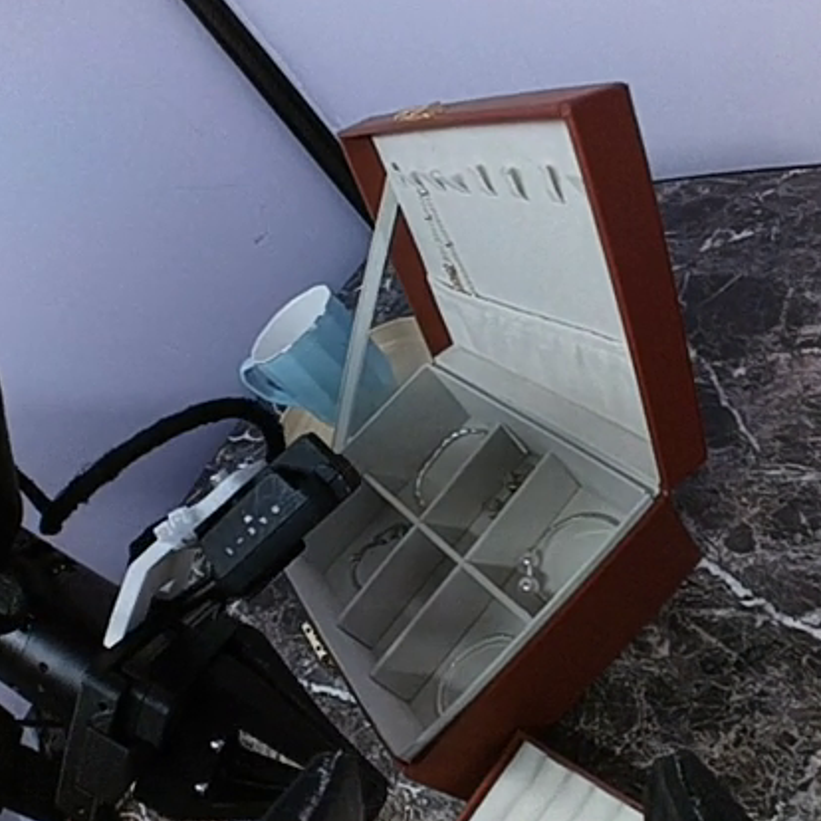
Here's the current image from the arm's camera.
Q1. To bring the jewelry box @ (508, 542) over to the blue mug @ (296, 359), does the robot need to move it down or up in the image?
A1. up

Q2. Which horizontal direction does the jewelry box @ (508, 542) take toward the blue mug @ (296, 359) in this image, right or left?
A2. left

Q3. which direction does the lid @ (530, 258) need to be dragged to reach the blue mug @ (296, 359), right or left?
A3. left

Q4. Quick one: in the image, is the lid @ (530, 258) down or up from the jewelry box @ (508, 542)?
A4. up

Q5. What depth direction, closer to the camera or farther from it, takes the lid @ (530, 258) to the blue mug @ (296, 359)?
A5. farther

